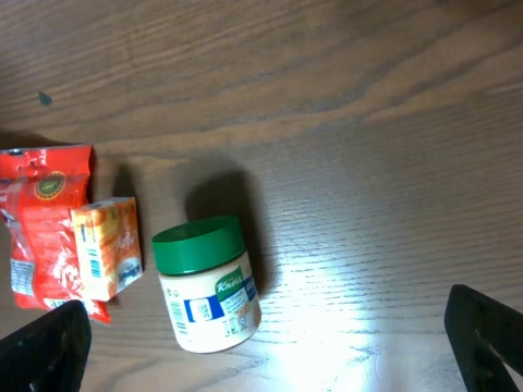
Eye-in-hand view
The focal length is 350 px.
Q1. Please find the distance between the box at (105, 219) and the gripper's fingertips.
[a] 41.3 cm
[b] 11.4 cm
[c] 78.7 cm
[d] 21.7 cm
A1. [d]

Q2. Looking at this frame, how far are the fingertips from the jar at (199, 250)?
[a] 14.1 cm
[b] 26.5 cm
[c] 7.5 cm
A2. [a]

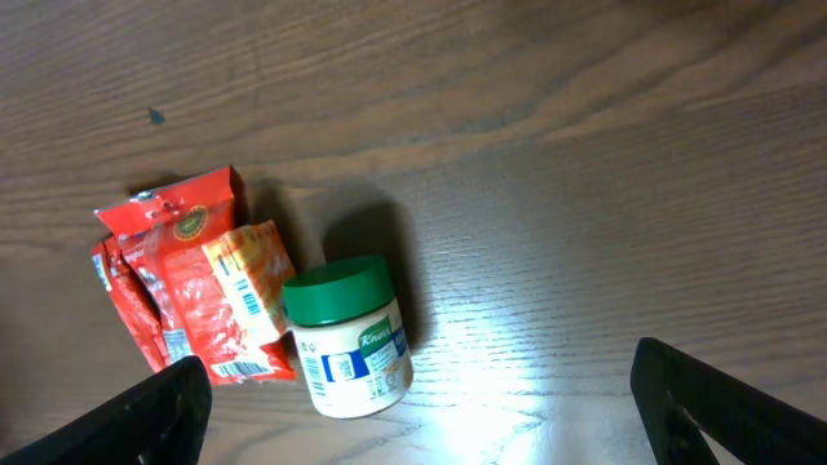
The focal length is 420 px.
Q3. Please find the distance between the green-lidded jar at (340, 297) and the gripper's fingertips.
[a] 6.7 cm
[b] 3.1 cm
[c] 1.5 cm
[d] 14.2 cm
A3. [d]

